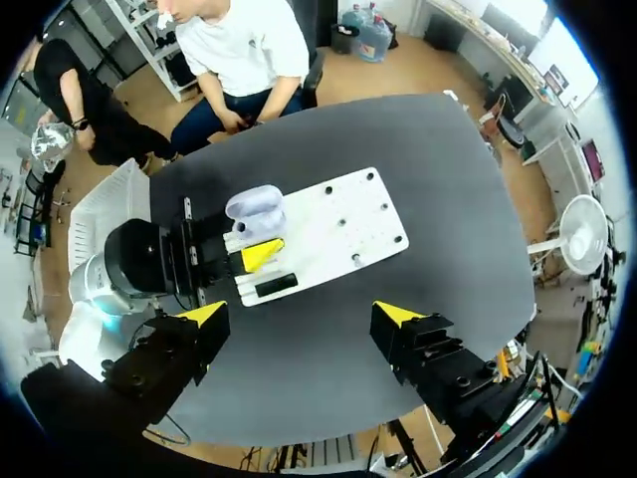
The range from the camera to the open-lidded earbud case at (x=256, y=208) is 7 in.
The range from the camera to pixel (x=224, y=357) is 12 in.
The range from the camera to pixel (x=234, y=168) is 15 in.
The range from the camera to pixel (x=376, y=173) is 14 in.
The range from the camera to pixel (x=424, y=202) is 14 in.
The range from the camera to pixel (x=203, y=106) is 28 in.
